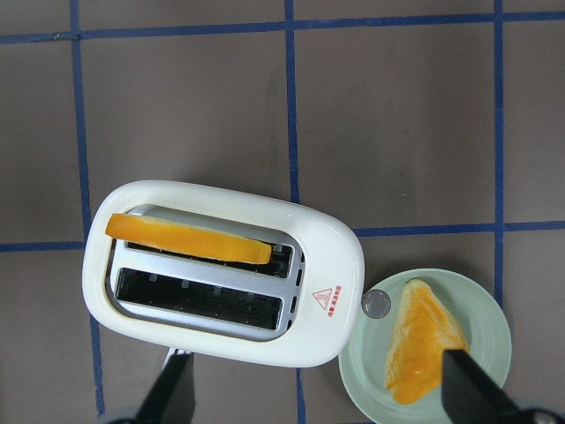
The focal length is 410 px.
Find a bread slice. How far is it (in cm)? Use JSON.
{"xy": [426, 330], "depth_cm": 44.3}
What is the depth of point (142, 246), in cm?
32.6
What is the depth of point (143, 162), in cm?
47.6
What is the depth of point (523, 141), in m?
0.47
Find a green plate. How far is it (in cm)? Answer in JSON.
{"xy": [468, 300], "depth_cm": 47.7}
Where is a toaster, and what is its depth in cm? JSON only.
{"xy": [287, 311], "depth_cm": 32.4}
